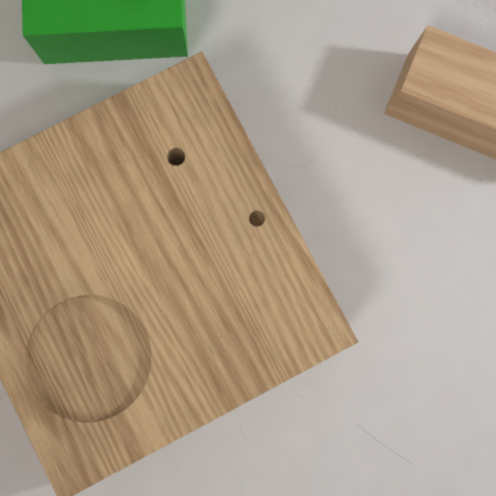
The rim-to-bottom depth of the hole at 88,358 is 4 mm.
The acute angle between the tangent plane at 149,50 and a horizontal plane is 90°.
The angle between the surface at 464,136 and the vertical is 0°.
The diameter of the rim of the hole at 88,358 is 55 mm.
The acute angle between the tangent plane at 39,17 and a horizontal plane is 0°.
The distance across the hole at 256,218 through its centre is 7 mm.
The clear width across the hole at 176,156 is 8 mm.
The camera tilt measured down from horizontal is 84°.
